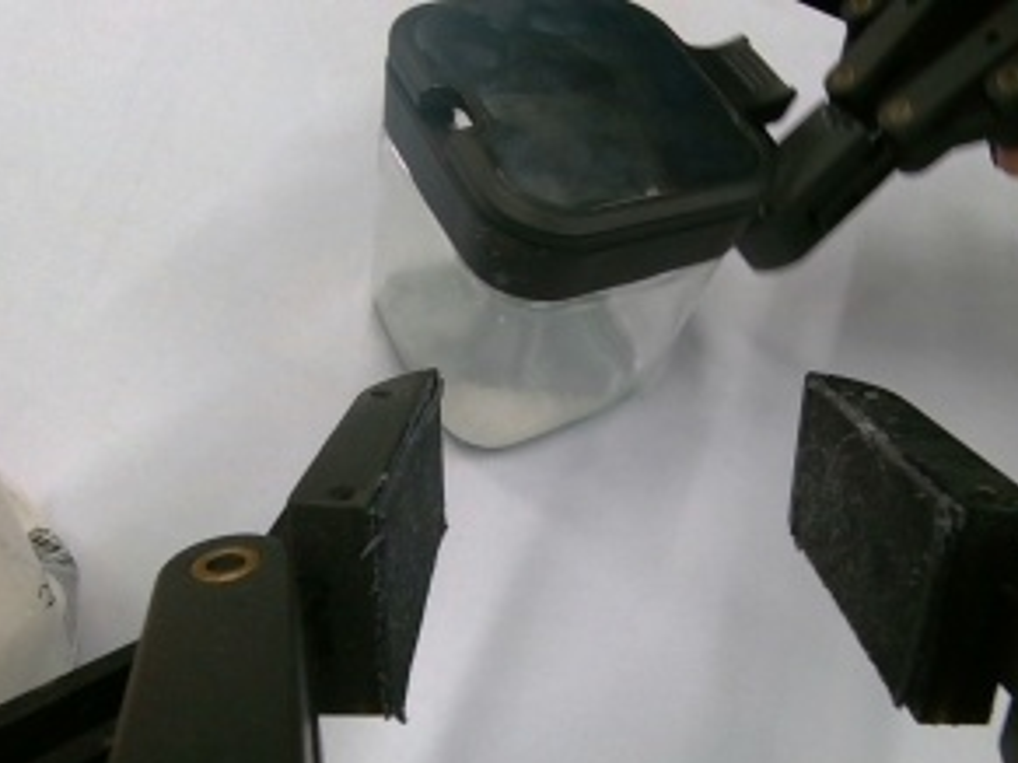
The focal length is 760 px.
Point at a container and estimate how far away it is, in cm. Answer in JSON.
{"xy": [578, 152], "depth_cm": 15.6}
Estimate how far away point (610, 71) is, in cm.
17.2
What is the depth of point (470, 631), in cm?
18.7
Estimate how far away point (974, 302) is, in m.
0.30
